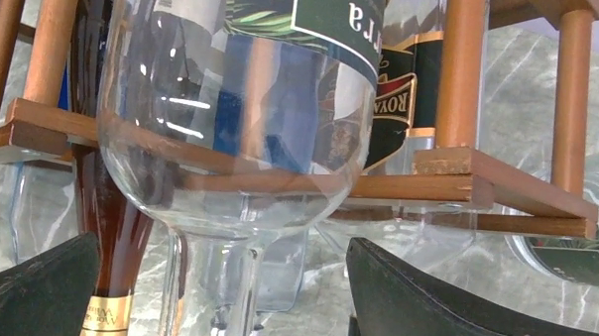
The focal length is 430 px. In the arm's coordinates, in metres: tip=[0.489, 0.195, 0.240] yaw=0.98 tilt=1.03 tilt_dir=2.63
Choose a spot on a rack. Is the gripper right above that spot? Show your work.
Rack: at (461, 177)
Where the gripper would land: (220, 242)
Gap right in the image: about 0.078 m
Gap up in the image: about 0.020 m
Image right, in the arm's axes = (cos(yaw), sin(yaw)) = (cos(0.98), sin(0.98)) = (0.557, 0.830)
Image up, in the arm's axes = (-sin(yaw), cos(yaw)) = (-0.830, 0.557)
Move = gap right * image right + gap up * image up = 0.078 * (0.557, 0.830) + 0.020 * (-0.830, 0.557) = (0.027, 0.076) m
New position = tip + move = (0.489, 0.195) + (0.027, 0.076) = (0.516, 0.271) m
Length of the move = sqrt(0.027^2 + 0.076^2) = 0.081 m
Lined up (within 0.02 m)? 0.081 >= 0.02, so no
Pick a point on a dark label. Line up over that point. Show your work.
Dark label: at (574, 259)
Where the gripper would land: (220, 242)
Gap right in the image: about 0.202 m
Gap up in the image: about -0.007 m
Image right, in the arm's axes = (cos(yaw), sin(yaw)) = (cos(0.98), sin(0.98)) = (0.557, 0.830)
Image up, in the arm's axes = (-sin(yaw), cos(yaw)) = (-0.830, 0.557)
Move = gap right * image right + gap up * image up = 0.202 * (0.557, 0.830) + (-0.007) * (-0.830, 0.557) = (0.118, 0.164) m
New position = tip + move = (0.489, 0.195) + (0.118, 0.164) = (0.607, 0.359) m
Length of the move = sqrt(0.118^2 + 0.164^2) = 0.202 m
Lined up already (within 0.02 m)? 0.202 >= 0.02, so no
